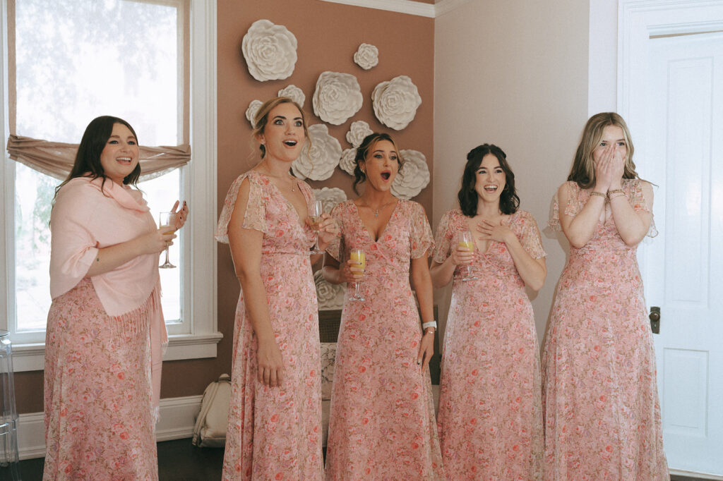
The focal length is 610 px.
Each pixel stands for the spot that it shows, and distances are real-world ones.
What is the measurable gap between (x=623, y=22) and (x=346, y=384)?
2.49 m

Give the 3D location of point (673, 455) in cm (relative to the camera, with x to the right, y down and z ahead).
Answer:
(177, 123, 345)

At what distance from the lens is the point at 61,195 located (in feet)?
7.69

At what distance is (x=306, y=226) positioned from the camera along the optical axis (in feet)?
7.99

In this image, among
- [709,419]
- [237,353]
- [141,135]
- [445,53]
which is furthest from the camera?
[445,53]

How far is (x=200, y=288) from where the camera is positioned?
4090mm

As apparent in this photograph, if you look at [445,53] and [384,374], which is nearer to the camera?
[384,374]

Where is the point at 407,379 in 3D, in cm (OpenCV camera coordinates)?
(21, 63, 274)

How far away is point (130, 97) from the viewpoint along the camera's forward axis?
13.1 ft

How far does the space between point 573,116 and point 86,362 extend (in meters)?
2.90

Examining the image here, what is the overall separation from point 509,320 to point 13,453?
257 centimetres

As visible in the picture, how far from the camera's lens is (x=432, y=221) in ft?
16.4

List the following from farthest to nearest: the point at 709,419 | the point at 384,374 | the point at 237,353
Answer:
the point at 709,419, the point at 384,374, the point at 237,353

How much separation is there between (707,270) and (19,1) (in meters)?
4.32

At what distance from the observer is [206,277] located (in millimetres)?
4094

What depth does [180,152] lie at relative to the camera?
4.01 meters

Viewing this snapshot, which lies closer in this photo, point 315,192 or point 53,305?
point 53,305

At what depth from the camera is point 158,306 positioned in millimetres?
2543

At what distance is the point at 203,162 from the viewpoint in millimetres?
4070

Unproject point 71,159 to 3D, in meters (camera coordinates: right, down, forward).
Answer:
(-1.78, -0.50, 3.73)

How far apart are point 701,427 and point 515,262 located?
62.6 inches

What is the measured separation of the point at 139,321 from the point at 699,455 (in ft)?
10.0
